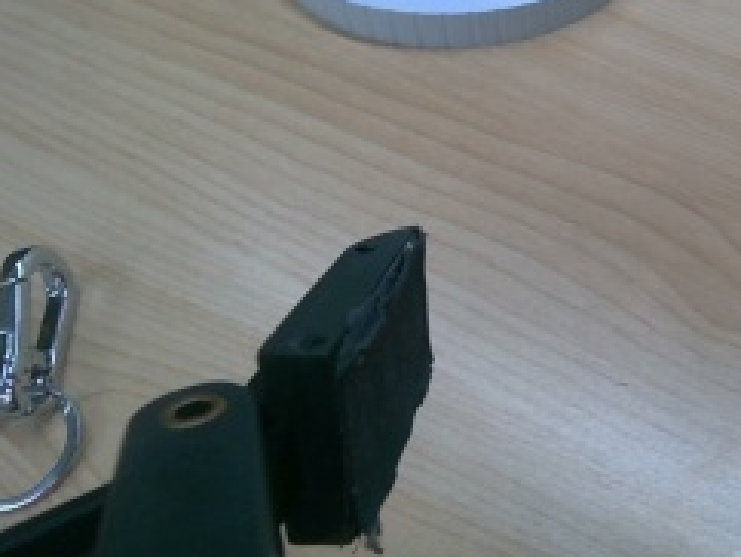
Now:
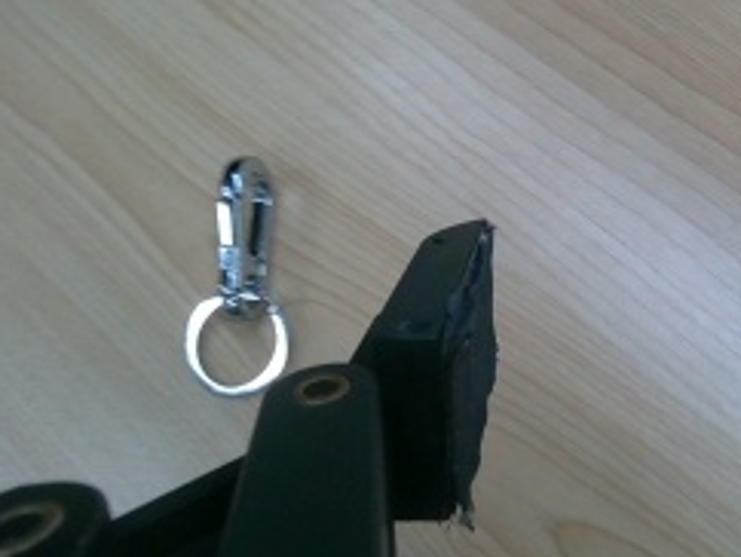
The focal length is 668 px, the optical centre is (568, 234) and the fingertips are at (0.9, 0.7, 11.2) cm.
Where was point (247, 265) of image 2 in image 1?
[33, 361]
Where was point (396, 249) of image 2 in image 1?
[213, 324]
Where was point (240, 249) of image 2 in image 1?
[24, 341]
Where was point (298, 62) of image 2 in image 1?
[109, 169]
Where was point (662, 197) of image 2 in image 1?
[486, 232]
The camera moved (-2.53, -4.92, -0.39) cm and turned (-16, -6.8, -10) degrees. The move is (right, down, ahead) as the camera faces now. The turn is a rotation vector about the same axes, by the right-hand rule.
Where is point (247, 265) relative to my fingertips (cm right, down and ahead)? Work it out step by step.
Match in image 1: (33, 361)
Lens distortion: small
Without the rotation = (33, 361) rotated by (16, 6.8, 10) degrees = (153, 90)
Parallax in y = 90 - 265 = -175 px
Pixels from centre = 90 - 234 = -144 px
Depth = (focal length * move down - pixels from centre * move ahead) / parallax = (668 * (-4.92) - (-144) * (-0.39)) / (-175) = (-3286.56 - 56.16) / (-175) = -3342.72 / (-175) = 19.1 cm
Right of the camera = (x - centre x) * depth / focal length = (247 - 568) * 19.1 / 668 = -9.2 cm
Down from the camera = (y - centre y) * depth / focal length = (265 - 234) * 19.1 / 668 = 0.9 cm
From the fingertips = (right, down, depth) - fingertips = (-9.2, 0.9, 19.1) - (0.9, 0.7, 11.2) = (-10.1, 0.2, 7.9) cm
Between the fingers? no
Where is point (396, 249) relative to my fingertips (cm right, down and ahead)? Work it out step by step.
Match in image 1: (213, 324)
Lens distortion: small
Without the rotation = (213, 324) rotated by (16, 6.8, 10) degrees = (311, 83)
Parallax in y = 83 - 249 = -166 px
Pixels from centre = 83 - 234 = -151 px
Depth = (focal length * move down - pixels from centre * move ahead) / parallax = (668 * (-4.92) - (-151) * (-0.39)) / (-166) = (-3286.56 - 58.89) / (-166) = -3345.45 / (-166) = 20.2 cm
Right of the camera = (x - centre x) * depth / focal length = (396 - 568) * 20.2 / 668 = -5.2 cm
Down from the camera = (y - centre y) * depth / focal length = (249 - 234) * 20.2 / 668 = 0.5 cm
From the fingertips = (right, down, depth) - fingertips = (-5.2, 0.5, 20.2) - (0.9, 0.7, 11.2) = (-6.1, -0.2, 9.0) cm
Between the fingers? no
